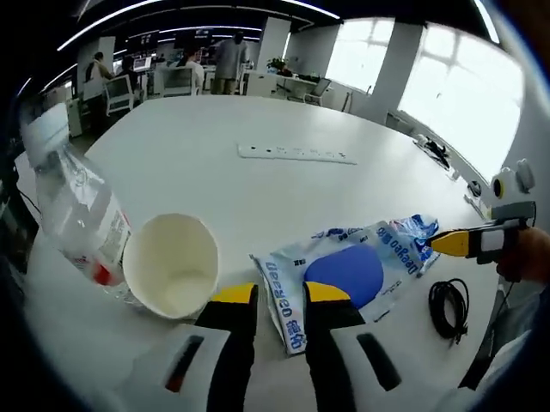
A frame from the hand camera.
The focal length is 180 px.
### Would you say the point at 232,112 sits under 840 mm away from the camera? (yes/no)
Yes

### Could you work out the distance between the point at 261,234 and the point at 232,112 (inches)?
It's about 18.9 in.

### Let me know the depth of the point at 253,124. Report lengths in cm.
46.8 cm, roughly.

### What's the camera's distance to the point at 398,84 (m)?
It's 1.907 m away.

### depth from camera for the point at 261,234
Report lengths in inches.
It's about 8.6 in away.

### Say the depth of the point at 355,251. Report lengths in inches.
The camera is 8.4 in from the point at 355,251.

